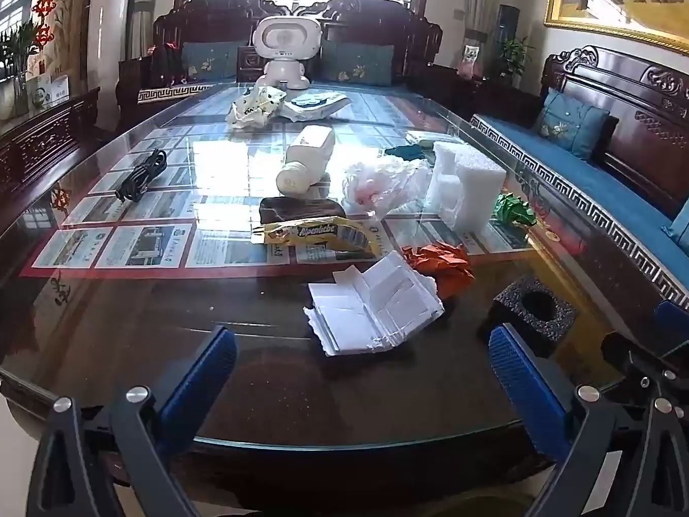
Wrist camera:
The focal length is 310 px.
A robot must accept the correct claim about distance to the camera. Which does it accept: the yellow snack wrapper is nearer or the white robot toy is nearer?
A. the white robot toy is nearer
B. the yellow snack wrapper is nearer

B

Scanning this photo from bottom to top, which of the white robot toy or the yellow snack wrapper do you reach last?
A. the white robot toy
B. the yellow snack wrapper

A

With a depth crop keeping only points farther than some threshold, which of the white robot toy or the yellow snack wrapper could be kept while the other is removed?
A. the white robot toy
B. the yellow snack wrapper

A

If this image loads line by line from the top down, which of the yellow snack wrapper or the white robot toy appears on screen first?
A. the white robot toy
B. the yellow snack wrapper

A

